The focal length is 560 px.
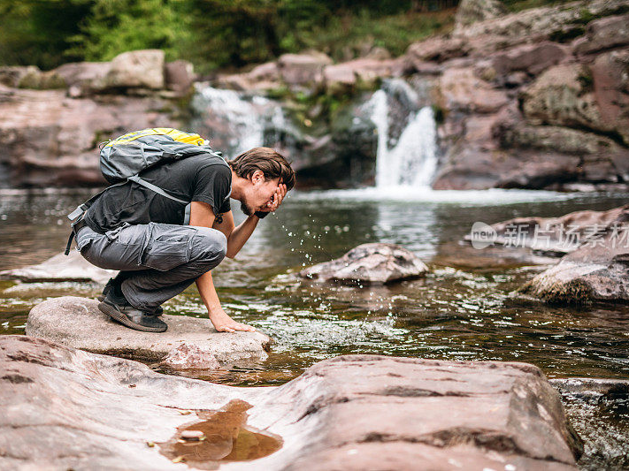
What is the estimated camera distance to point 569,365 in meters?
2.82

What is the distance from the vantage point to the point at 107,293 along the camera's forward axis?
3.47 metres

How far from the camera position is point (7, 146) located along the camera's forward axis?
16.0 meters

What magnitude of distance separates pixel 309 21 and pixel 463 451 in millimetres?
24592

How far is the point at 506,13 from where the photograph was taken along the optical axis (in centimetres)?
1952

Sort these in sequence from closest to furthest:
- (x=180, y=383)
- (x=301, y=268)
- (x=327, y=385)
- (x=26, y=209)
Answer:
(x=327, y=385), (x=180, y=383), (x=301, y=268), (x=26, y=209)

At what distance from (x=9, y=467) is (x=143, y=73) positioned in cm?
1711

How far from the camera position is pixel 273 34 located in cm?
2451

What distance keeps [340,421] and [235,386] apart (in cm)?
100

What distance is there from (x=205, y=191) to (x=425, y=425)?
1.86m

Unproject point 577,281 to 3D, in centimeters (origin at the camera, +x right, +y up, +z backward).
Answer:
(198, -35, -422)

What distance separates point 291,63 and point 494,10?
24.2 ft

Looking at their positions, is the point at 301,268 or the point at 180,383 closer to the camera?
the point at 180,383

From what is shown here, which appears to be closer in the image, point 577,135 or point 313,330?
point 313,330

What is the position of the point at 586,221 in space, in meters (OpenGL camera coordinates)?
(3.32, 0.17, -6.84)

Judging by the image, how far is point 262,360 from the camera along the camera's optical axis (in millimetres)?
3101

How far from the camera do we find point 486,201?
37.2 ft

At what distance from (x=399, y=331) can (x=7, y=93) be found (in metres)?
17.2

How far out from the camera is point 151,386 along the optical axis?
243 centimetres

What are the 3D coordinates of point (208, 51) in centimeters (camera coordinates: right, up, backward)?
(-470, 814, -2472)

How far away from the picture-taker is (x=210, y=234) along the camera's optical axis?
124 inches

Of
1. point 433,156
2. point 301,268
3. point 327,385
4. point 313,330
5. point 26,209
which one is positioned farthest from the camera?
point 433,156

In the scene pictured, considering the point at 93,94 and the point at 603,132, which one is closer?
the point at 603,132
